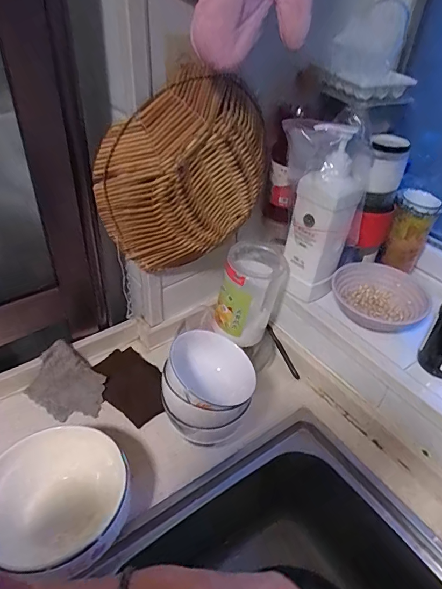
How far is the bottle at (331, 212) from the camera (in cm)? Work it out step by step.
Endpoints: (308, 120), (310, 302)
Real span ≈ 29.1 cm
Apparent span = √((310 - 308)² + (302 - 120)²) = 182 px
Focal length ≈ 420 px
Depth = focal length × real span / apparent span = 420 × 29.1 / 182 = 67.2 cm
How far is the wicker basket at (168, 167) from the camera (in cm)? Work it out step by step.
Endpoints: (107, 234), (258, 104)
Real span ≈ 29.6 cm
Apparent span = √((258 - 107)² + (234 - 104)²) = 199 px
Depth = focal length × real span / apparent span = 420 × 29.6 / 199 = 62.5 cm
